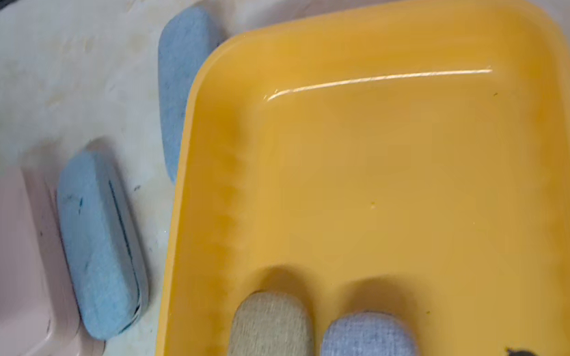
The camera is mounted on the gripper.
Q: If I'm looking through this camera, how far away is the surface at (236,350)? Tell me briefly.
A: Depth: 33.1 centimetres.
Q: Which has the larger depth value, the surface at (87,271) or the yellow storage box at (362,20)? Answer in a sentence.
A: I'd go with the surface at (87,271).
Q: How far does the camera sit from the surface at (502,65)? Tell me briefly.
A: Roughly 31.4 centimetres from the viewpoint.
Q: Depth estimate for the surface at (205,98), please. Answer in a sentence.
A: I'd estimate 35.2 centimetres.
